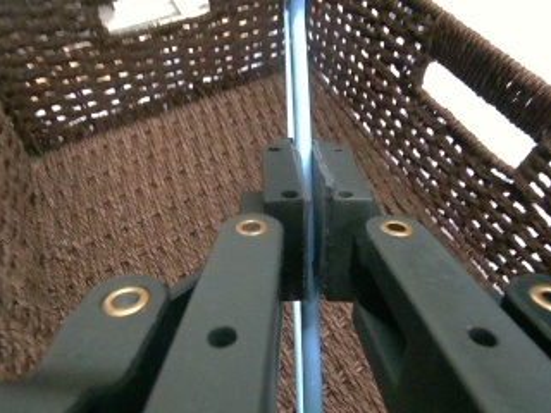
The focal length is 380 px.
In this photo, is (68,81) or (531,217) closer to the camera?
(531,217)

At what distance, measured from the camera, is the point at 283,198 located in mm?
89

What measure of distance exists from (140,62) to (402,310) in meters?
0.294

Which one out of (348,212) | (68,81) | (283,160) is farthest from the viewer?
(68,81)

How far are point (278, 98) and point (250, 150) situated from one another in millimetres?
64

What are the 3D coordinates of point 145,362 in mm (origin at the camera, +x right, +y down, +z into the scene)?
(-19, 23, 55)

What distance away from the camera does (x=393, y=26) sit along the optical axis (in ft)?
0.793

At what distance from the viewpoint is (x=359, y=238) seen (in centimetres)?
8.7

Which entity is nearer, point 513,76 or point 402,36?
point 513,76

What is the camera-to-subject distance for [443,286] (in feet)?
0.207

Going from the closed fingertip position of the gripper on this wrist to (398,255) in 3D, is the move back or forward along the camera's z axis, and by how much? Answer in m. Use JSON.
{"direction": "back", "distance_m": 0.036}

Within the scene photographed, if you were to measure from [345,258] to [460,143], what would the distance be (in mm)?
176

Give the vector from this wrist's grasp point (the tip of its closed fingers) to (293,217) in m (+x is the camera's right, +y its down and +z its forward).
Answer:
(-0.002, 0.007, -0.019)

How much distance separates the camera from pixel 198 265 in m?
0.243

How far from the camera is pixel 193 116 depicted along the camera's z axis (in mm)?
317

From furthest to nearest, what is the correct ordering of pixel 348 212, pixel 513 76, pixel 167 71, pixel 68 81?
pixel 167 71
pixel 68 81
pixel 513 76
pixel 348 212

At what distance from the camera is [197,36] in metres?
0.300

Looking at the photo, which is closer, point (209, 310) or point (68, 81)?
point (209, 310)

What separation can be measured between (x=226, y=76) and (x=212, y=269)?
11.83 inches

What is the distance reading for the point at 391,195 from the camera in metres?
0.275

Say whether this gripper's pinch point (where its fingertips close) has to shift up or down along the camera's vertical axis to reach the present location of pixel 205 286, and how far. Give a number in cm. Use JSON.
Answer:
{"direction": "down", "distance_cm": 1.8}

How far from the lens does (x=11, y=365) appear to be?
0.580 ft

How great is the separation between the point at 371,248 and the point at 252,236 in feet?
0.081

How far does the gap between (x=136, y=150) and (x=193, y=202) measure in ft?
0.230

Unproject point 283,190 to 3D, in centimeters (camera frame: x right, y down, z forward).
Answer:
(0.2, -0.4, 9.2)

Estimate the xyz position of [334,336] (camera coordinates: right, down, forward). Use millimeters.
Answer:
(35, 77, 220)

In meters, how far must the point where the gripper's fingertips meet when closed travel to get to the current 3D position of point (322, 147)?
0.016
